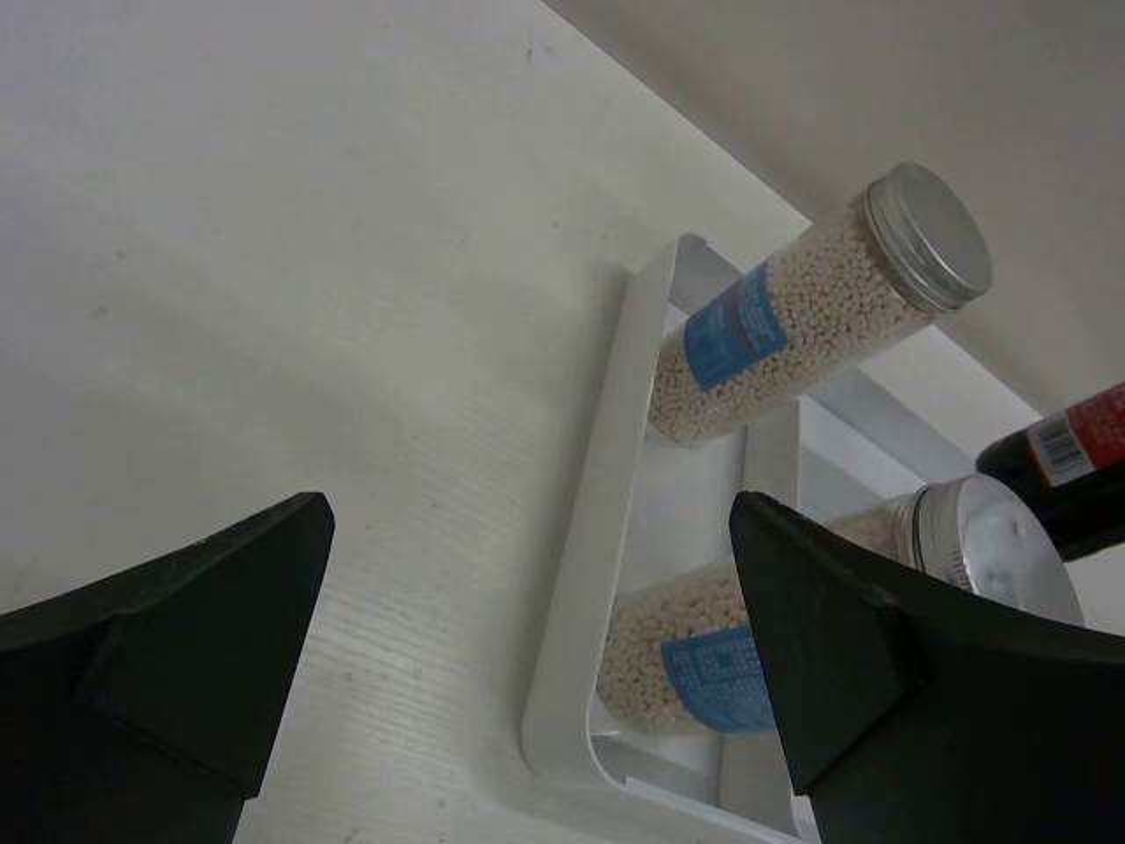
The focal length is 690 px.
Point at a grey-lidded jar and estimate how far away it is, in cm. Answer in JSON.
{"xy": [900, 259], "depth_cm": 23.9}
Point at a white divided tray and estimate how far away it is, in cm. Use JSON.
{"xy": [654, 500], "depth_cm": 32.7}
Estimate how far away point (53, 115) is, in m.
0.245
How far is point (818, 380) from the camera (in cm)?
29.5
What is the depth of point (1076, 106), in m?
0.467
